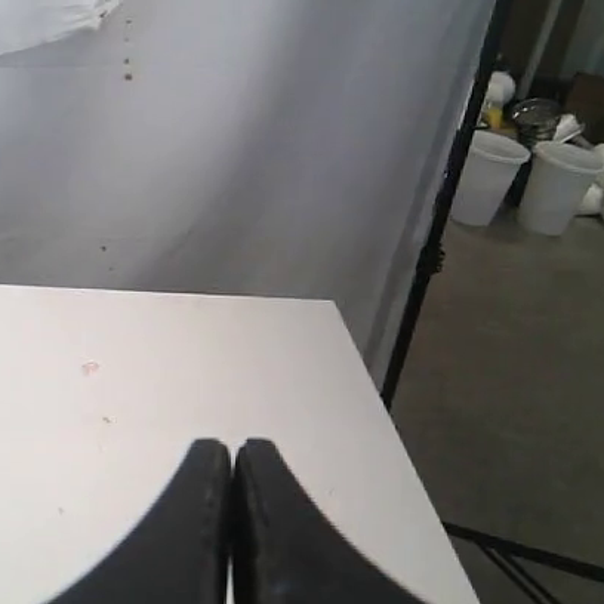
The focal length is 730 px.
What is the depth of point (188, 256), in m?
1.087
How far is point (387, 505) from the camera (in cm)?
59.3
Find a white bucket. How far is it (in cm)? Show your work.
Pixel: (495, 159)
Opposite edges: (477, 226), (504, 136)
Apparent size = sqrt((504 - 477)**2 + (226 - 136)**2) = 94 px
Actual size ~ 34.9 cm
Depth = focal length * actual size / apparent size = 730 * 34.9 / 94 = 271.0 cm
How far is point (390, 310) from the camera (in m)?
1.212
